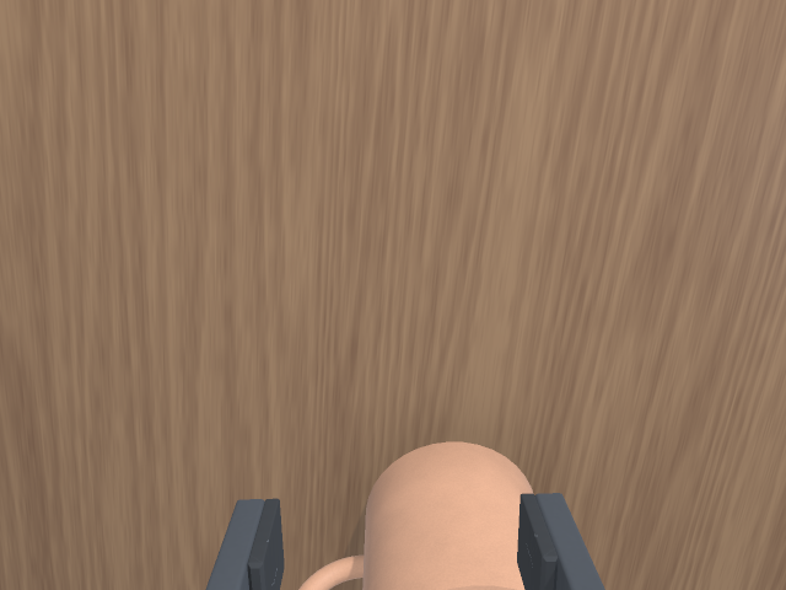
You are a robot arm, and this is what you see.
[INFO] the mug at [439, 524] along-axis offset from fingertips: 134mm
[INFO] end effector lateral offset to the surface at [420, 457]: 15mm right
[INFO] distance, fingertips to the surface at [247, 128]: 204mm
[INFO] the mug at [439, 524] horizontal offset from tool tip: 19mm right
[INFO] the surface at [297, 519] horizontal side vs hand: Left
